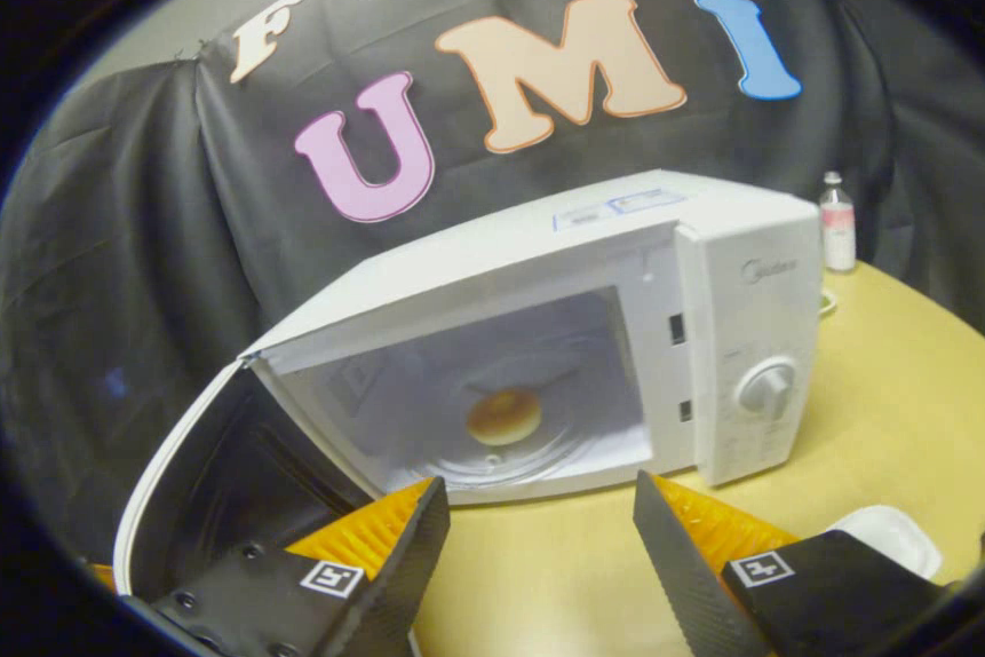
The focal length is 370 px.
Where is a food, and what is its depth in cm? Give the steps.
Pixel: (505, 417)
Edge pixels: (467, 430), (540, 406)
Span in pixels = √((540 − 467)² + (430 − 406)²) = 77 px
Real span ≈ 8.5 cm
Distance = focal length × real span ÷ span in pixels = 370 × 8.5 ÷ 77 = 40.8 cm
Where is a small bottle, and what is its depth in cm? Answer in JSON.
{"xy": [840, 260], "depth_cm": 43.7}
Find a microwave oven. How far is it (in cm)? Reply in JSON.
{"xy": [561, 348], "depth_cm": 48.7}
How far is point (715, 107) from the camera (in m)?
0.468
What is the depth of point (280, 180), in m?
0.555
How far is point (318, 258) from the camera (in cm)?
64.7
